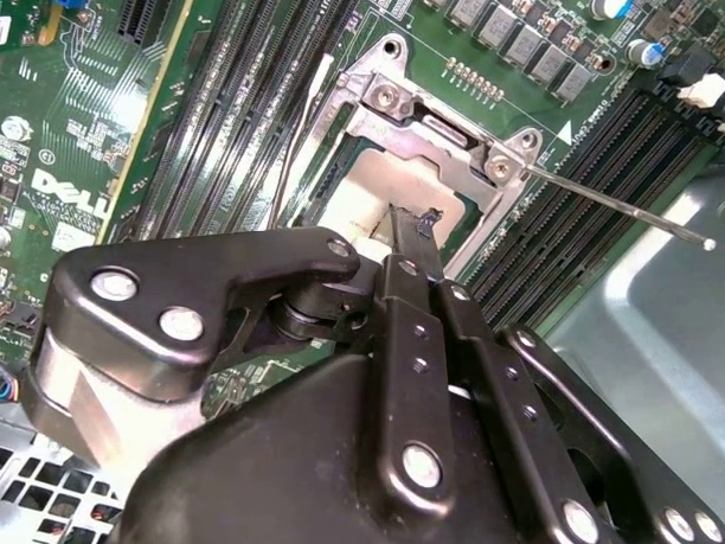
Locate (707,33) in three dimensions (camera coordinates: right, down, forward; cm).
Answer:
(10.8, -7.5, 14.4)

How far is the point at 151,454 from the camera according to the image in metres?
0.063

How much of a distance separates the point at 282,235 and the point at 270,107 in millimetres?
63

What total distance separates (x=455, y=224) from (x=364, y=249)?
0.155 feet

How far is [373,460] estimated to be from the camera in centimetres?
6.2

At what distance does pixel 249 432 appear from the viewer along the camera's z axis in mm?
63

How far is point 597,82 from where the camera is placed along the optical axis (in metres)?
0.151

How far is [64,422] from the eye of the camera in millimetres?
76

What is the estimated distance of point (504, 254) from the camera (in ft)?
0.591

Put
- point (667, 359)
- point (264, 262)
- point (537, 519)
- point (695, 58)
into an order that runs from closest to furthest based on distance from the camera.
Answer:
point (537, 519)
point (264, 262)
point (695, 58)
point (667, 359)

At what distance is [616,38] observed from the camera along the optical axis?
14.4cm

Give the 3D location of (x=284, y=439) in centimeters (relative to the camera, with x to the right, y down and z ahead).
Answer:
(-1.1, 2.3, 6.4)

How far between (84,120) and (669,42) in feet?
0.619

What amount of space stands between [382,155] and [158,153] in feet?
0.233

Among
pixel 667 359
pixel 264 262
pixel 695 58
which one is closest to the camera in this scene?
pixel 264 262

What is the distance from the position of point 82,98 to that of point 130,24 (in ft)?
0.110

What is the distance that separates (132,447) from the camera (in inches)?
2.48

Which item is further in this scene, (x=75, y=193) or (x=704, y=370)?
(x=75, y=193)

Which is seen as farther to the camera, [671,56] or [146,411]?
[671,56]

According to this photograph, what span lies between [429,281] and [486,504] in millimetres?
65

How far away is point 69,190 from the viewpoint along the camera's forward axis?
16.3cm

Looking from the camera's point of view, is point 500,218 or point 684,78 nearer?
point 684,78

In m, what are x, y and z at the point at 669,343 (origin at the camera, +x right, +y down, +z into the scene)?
(0.103, 0.024, 0.156)
